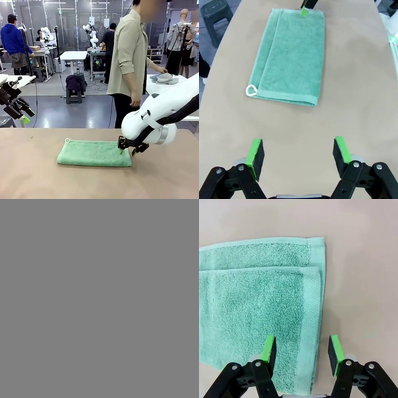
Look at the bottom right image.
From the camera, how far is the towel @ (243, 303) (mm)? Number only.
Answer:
179
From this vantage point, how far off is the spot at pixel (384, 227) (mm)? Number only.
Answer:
128
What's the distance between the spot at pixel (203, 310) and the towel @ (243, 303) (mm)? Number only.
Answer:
84
